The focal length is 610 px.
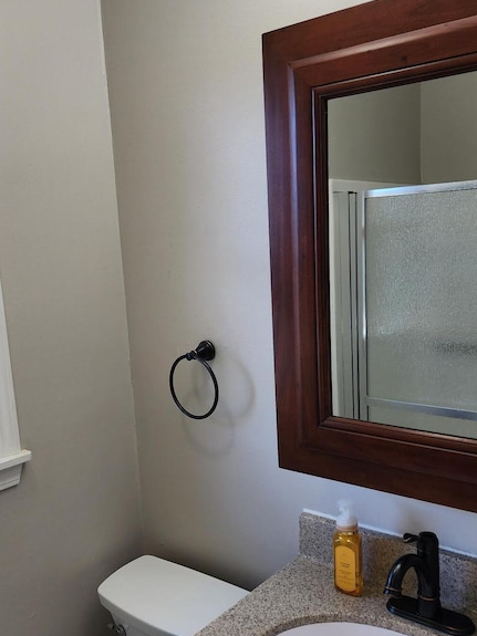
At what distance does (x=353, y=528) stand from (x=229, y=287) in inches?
24.1

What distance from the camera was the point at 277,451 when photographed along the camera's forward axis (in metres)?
1.41

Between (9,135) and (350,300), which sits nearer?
(350,300)

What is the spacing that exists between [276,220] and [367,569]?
757 mm

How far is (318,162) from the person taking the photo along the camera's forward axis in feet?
3.86

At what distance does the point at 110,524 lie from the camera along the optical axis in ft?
5.54

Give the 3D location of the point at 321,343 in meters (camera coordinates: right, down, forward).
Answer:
(0.17, 0.05, 1.22)

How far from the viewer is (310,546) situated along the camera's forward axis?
1369 mm

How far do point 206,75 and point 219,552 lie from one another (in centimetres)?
119

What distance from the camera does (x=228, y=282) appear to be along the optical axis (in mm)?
1467

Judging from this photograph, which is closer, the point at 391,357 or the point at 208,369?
the point at 391,357

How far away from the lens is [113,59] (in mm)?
1613

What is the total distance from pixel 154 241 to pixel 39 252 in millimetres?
291

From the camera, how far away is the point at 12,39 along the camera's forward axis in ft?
4.70

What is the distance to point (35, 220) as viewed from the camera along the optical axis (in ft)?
4.88

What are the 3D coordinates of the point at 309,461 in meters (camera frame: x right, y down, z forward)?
(0.15, 0.30, 1.26)

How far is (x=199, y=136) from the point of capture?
147cm

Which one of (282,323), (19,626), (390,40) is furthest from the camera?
(19,626)

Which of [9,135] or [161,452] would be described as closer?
[9,135]

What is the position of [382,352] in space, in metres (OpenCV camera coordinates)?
(0.28, 0.07, 1.19)

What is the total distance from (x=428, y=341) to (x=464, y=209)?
24cm

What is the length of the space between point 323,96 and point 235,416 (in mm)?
759

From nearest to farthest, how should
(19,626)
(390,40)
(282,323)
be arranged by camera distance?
(390,40) < (282,323) < (19,626)
